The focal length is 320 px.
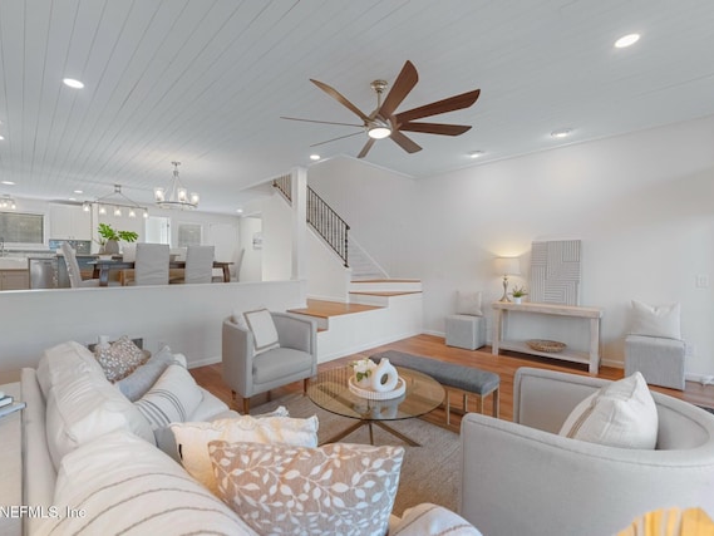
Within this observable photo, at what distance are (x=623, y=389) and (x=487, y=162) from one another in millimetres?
4642

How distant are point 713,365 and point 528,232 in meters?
2.40

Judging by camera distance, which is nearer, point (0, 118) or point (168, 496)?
point (168, 496)

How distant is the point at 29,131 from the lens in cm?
379

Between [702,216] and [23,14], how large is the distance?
20.3 feet

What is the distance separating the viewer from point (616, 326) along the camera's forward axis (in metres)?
4.14

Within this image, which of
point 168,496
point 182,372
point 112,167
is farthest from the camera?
point 112,167

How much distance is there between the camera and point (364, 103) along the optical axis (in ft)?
10.5

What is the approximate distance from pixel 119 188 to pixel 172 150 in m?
3.26

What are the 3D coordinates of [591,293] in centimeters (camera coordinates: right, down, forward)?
(308, 33, 432)

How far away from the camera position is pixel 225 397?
10.1ft

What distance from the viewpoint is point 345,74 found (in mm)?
2684

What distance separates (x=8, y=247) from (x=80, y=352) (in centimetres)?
861

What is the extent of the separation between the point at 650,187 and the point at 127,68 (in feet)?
18.2

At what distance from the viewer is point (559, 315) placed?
4422 mm

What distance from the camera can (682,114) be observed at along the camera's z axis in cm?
357

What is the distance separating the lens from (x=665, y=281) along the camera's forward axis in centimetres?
385

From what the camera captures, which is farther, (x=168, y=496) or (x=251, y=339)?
(x=251, y=339)

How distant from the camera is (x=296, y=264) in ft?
17.1

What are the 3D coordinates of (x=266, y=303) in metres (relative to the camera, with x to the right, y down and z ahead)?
(-1.33, 0.51, 4.72)

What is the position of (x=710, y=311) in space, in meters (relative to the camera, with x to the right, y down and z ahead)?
(3.84, 0.48, 3.61)

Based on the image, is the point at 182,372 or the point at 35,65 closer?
the point at 182,372

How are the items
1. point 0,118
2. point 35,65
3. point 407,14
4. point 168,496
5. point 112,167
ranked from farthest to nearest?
1. point 112,167
2. point 0,118
3. point 35,65
4. point 407,14
5. point 168,496
